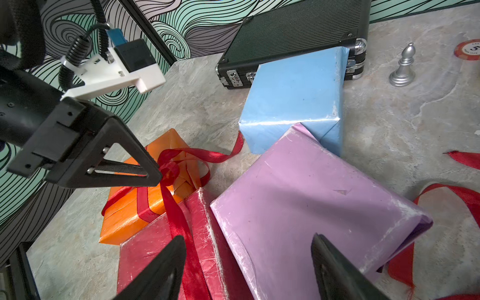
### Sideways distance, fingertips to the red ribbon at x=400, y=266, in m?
0.154 metres right.

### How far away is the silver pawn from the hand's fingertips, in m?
Estimated at 0.330 metres.

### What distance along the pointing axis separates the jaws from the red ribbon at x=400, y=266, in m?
Roughly 0.039 metres.

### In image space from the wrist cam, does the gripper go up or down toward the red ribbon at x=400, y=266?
Direction: down.

